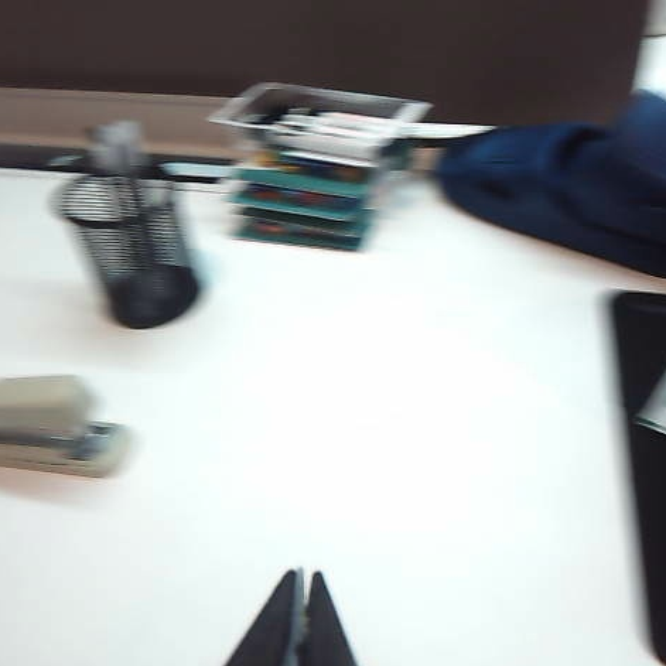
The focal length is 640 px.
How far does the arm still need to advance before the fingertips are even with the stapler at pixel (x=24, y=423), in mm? 238mm
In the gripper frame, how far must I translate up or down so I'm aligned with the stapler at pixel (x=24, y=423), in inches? Down by 7in
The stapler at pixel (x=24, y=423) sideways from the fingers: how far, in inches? Left by 8in
